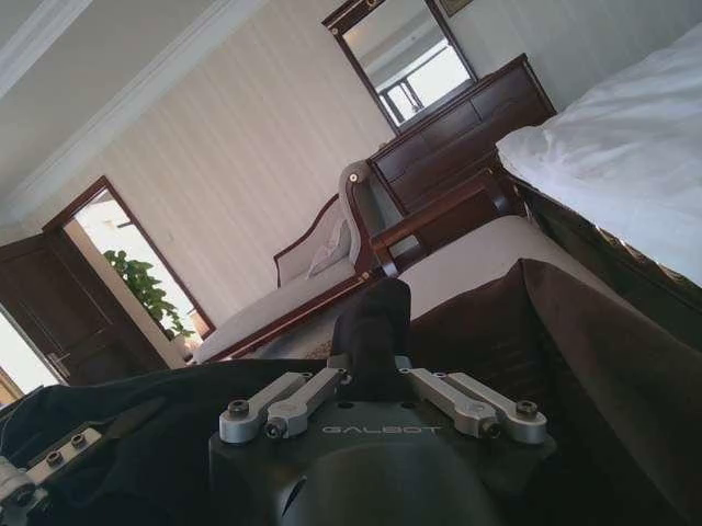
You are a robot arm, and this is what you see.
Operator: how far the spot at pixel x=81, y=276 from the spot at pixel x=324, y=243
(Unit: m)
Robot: Straight line: 2.403 m.
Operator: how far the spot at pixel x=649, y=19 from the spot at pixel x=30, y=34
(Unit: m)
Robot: Straight line: 3.876 m.
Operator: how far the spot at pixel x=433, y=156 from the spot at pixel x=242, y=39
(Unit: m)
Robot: Straight line: 1.757 m.
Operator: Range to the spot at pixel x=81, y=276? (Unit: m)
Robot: I'd say 3.993 m.
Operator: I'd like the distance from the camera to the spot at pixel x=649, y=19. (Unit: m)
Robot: Around 2.799 m.
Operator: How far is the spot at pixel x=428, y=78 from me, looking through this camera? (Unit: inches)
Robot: Roughly 122.5 in.
